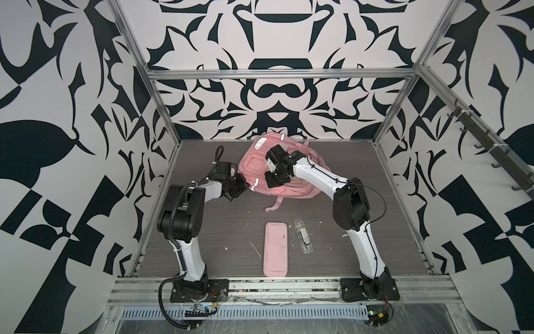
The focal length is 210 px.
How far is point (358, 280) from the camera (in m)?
0.776
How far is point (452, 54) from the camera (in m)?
0.788
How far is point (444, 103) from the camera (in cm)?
77.8
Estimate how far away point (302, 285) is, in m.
0.772
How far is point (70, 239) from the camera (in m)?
0.597
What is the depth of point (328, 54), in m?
0.914
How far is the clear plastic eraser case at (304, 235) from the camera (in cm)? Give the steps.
Endpoints: (297, 218), (310, 252)
Physical size: about 14.5 cm
Size in pixels = sqrt((310 - 297)^2 + (252 - 218)^2) = 36 px
Depth = focal length * physical size / size in pixels = 210 * 14.5 / 36 = 84.6 cm
